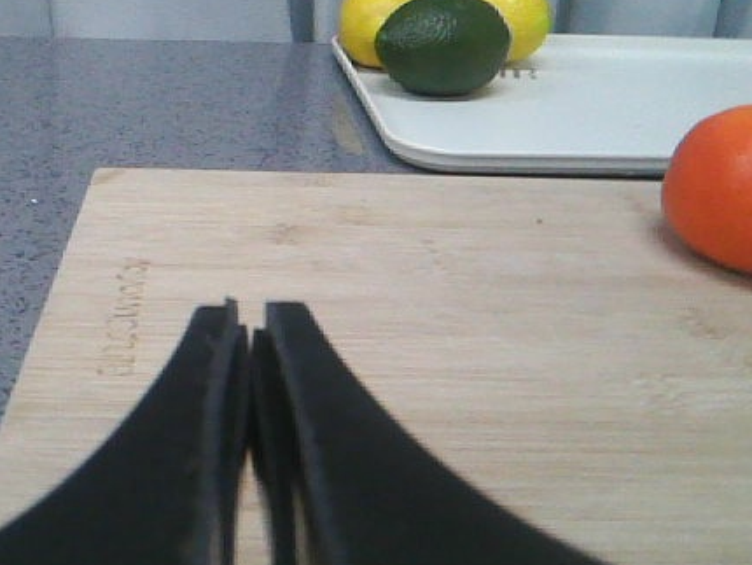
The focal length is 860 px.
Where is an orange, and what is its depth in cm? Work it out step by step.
Location: (735, 181)
Edges: (734, 107), (734, 268)
Span in pixels = 268 - 107 = 161 px
True span: about 5.9 cm
Distance from the camera = focal length * true span / span in pixels = 860 * 5.9 / 161 = 31.5 cm
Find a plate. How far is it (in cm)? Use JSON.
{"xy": [595, 104], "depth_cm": 55.0}
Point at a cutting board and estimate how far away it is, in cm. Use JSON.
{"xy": [611, 382], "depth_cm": 24.8}
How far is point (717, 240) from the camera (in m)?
0.305
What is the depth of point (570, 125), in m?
0.505
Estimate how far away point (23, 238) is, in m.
0.349
